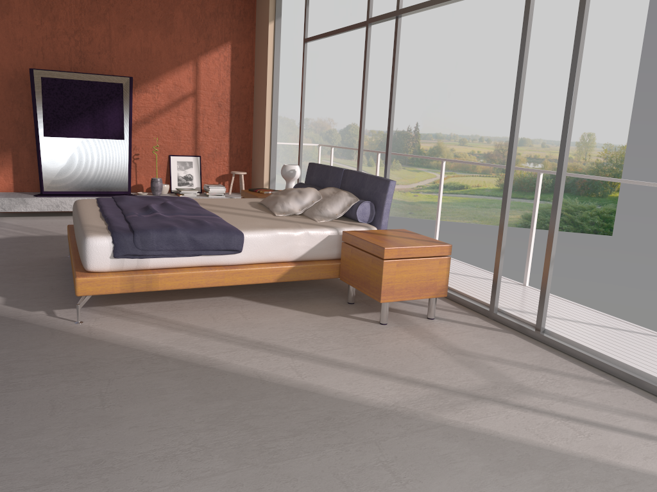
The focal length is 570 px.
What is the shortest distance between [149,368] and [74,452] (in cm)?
83

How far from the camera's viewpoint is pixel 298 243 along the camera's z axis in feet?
14.2

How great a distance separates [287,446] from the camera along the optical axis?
2.41 m

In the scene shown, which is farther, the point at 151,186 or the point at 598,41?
the point at 598,41

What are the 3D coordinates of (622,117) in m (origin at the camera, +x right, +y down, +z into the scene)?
(11.47, -5.03, 22.23)

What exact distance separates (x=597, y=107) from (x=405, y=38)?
26.8 feet

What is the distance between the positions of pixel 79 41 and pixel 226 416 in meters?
6.63

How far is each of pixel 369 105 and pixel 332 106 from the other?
1.68 metres

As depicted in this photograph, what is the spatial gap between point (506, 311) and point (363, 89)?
9.21 feet

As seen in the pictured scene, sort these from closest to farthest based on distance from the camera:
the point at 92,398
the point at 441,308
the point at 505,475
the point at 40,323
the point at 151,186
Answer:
the point at 505,475
the point at 92,398
the point at 40,323
the point at 441,308
the point at 151,186

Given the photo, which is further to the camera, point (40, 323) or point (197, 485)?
point (40, 323)

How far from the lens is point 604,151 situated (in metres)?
22.6

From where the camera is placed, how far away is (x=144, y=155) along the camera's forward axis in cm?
816

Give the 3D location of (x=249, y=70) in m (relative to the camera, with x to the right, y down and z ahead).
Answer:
(-1.18, -2.64, 8.56)

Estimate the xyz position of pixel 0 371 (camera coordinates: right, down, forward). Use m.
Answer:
(-1.70, 0.65, 2.95)

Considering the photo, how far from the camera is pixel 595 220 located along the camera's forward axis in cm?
2314

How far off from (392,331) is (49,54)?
6.20m

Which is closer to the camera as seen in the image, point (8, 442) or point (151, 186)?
point (8, 442)

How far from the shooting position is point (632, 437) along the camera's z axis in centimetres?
264

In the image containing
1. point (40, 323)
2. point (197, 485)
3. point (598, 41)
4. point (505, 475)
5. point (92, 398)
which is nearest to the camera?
point (197, 485)

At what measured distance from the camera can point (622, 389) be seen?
3147mm

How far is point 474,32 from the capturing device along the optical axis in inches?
904

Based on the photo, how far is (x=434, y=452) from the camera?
95.4 inches
